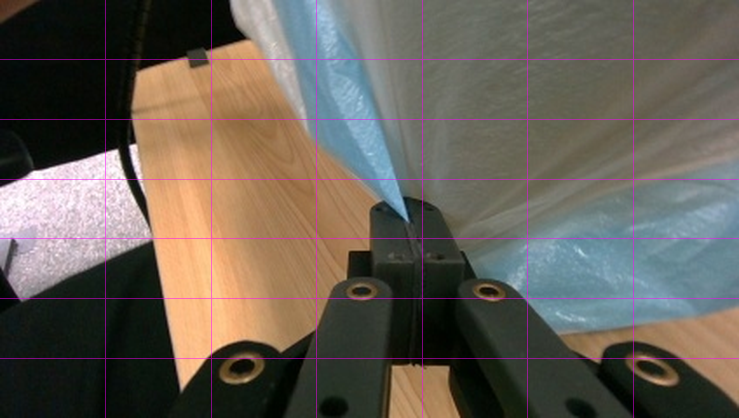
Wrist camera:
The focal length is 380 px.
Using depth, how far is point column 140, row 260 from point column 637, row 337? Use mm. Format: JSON {"answer_mm": 320}
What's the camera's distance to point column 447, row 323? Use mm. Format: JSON {"answer_mm": 79}
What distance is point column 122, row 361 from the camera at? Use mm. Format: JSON {"answer_mm": 238}
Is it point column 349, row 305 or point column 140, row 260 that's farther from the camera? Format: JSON {"answer": "point column 140, row 260"}
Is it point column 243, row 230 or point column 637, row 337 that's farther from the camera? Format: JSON {"answer": "point column 243, row 230"}
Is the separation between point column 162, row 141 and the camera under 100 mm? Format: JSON {"answer": false}
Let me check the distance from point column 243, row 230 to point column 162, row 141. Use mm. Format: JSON {"answer_mm": 142}
